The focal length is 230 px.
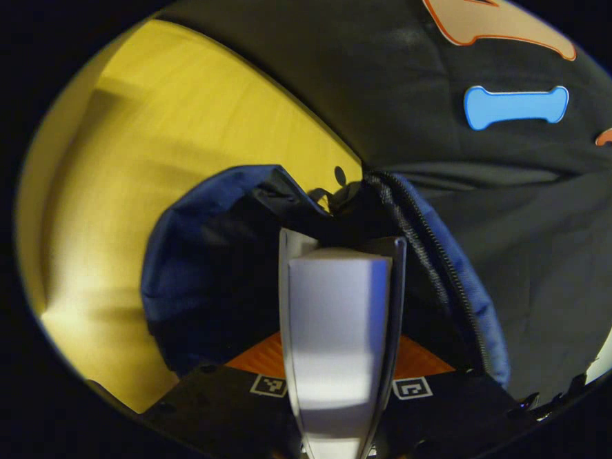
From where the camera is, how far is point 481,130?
0.228m

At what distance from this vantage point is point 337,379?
5.7 centimetres

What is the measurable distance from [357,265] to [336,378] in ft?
0.147

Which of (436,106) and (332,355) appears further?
(436,106)

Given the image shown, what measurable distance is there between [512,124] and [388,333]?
0.387 m

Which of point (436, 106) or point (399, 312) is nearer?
point (399, 312)

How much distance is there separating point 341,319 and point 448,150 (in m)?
0.365

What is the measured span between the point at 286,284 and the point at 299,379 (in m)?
0.039

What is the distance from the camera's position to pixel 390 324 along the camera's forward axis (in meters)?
0.057

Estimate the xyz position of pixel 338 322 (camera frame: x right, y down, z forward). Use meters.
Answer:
(0.008, 0.030, 0.058)

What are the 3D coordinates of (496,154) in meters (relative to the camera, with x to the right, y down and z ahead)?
(0.319, -0.151, 0.253)

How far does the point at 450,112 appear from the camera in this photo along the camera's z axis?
224 millimetres

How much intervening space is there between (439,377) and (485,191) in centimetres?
44.5

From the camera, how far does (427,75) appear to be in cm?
18.7

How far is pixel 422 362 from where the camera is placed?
0.064 m

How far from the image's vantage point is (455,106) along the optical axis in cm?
21.3

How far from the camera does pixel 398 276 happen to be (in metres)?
0.058

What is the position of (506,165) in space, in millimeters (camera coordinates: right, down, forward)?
(361, -138, 264)

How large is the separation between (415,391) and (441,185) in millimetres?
413

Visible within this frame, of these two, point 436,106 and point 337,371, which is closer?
point 337,371

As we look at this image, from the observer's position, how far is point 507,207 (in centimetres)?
34.1
